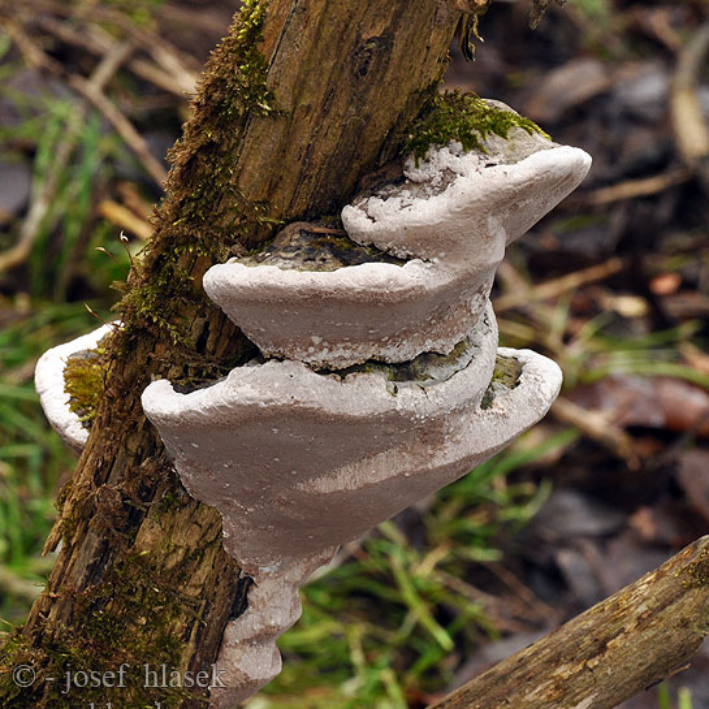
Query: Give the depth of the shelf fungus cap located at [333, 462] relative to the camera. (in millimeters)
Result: 370 millimeters.
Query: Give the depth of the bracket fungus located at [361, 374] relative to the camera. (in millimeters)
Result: 360 millimeters.
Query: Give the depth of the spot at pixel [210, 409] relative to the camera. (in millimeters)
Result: 354 millimeters.
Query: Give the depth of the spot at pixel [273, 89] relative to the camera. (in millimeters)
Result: 360 millimeters.
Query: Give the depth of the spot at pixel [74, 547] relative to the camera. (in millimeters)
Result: 402 millimeters.
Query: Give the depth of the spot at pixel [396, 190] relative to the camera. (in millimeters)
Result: 363 millimeters.
